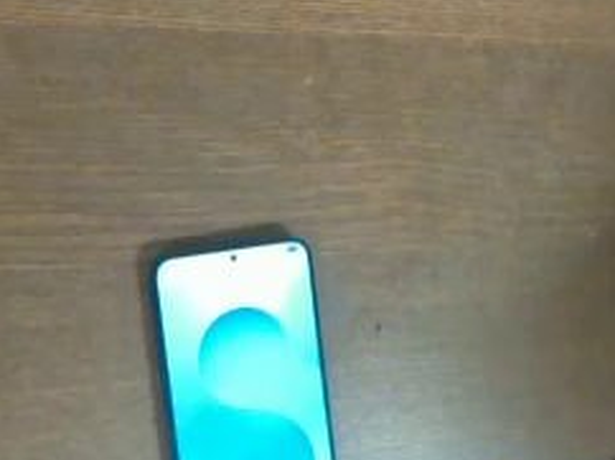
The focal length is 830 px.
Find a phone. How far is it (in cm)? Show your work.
Position in the image: (235, 303)
Endpoints: (172, 431), (329, 412)
Apparent size = √((329 - 172)² + (431 - 412)²) = 158 px
True size ≈ 7.4 cm
Depth = focal length · true size / apparent size = 830 · 7.4 / 158 = 38.9 cm
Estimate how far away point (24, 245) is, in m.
0.35
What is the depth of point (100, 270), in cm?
36.3
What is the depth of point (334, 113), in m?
0.40
